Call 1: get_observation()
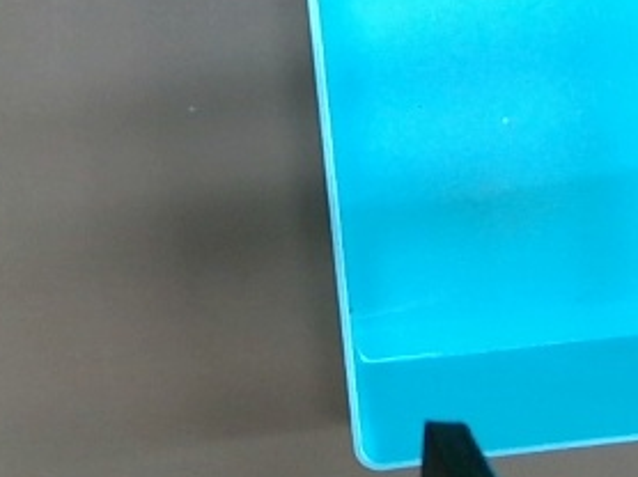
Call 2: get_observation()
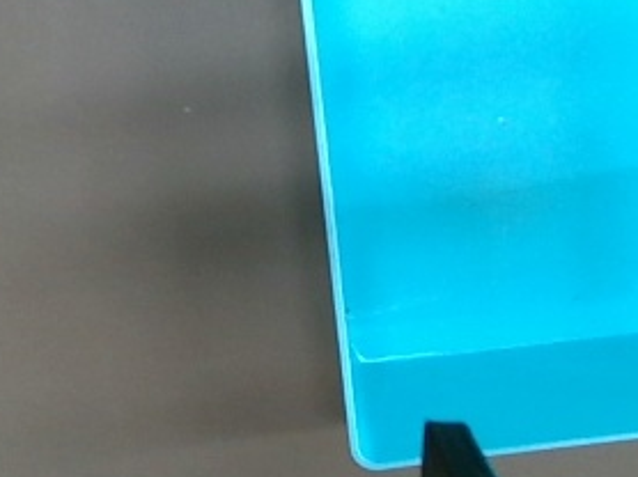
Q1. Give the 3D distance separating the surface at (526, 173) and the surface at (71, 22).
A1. 12 inches

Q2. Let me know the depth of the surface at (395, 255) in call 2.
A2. 23 inches

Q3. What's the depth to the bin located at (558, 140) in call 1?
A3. 22 inches

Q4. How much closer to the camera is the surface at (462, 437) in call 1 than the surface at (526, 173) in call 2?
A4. 16 inches

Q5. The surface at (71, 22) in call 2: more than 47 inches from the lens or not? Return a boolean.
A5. false

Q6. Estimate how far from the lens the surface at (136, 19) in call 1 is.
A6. 20 inches

